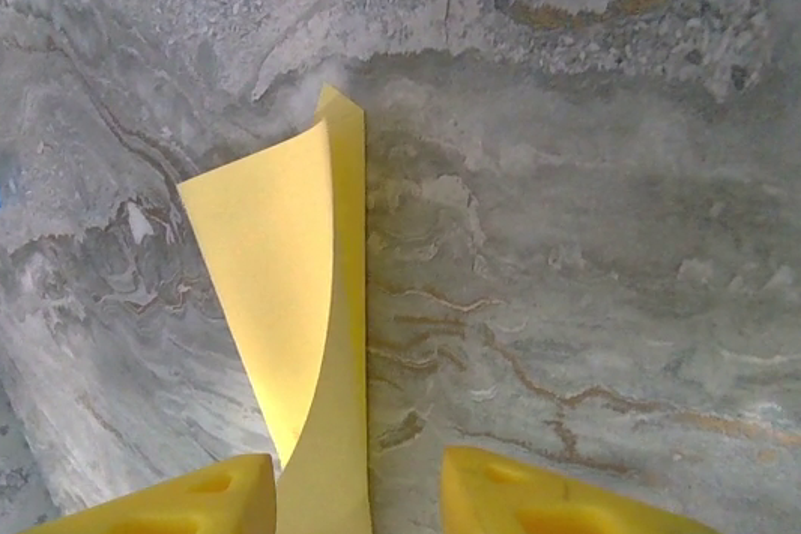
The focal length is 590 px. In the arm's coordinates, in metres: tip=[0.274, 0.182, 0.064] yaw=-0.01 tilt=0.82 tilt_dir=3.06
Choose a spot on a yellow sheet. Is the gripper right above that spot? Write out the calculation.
Yellow sheet: pixel (278, 214)
Spot straight below the gripper: (531, 357)
Offset right in the image ≈ -0.080 m
Offset up in the image ≈ 0.014 m
Image right, in the arm's axes = (cos(yaw), sin(yaw)) = (cos(-0.01), sin(-0.01)) = (1.000, -0.010)
Image up, in the arm's axes = (-sin(yaw), cos(yaw)) = (0.010, 1.000)
Move = offset right · image right + offset up · image up = -0.080 · (1.000, -0.010) + 0.014 · (0.010, 1.000) = (-0.080, 0.015) m
Goal = tip + move = (0.274, 0.182) + (-0.080, 0.015) = (0.194, 0.197) m
Distance to move = √((-0.080)² + 0.015²) = 0.081 m
Lined up (within 0.02 m)? 0.081 ≥ 0.02, so no
